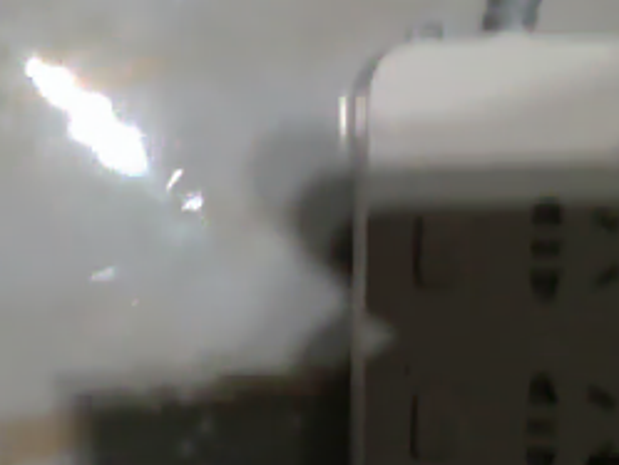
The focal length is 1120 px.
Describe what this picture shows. A blurry close-up shows a pale, round-cornered object with a dark, marked face on the right, beside a greyish surface with a bright glare and a dark shape along the bottom.
Can you tell how far the point at (505, 299) is from the camera in cm? Digits only. 28.8
Distance from camera to the surface at (100, 100): does it exceed 40 cm? (Y/N) N.
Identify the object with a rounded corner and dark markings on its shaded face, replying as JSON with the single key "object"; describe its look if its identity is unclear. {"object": "pale boxy item with a dark front, exact identity unclear"}
distance from camera to the surface at (486, 220) in cm? Digits only. 28.7
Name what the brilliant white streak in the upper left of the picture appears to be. a bright light reflection
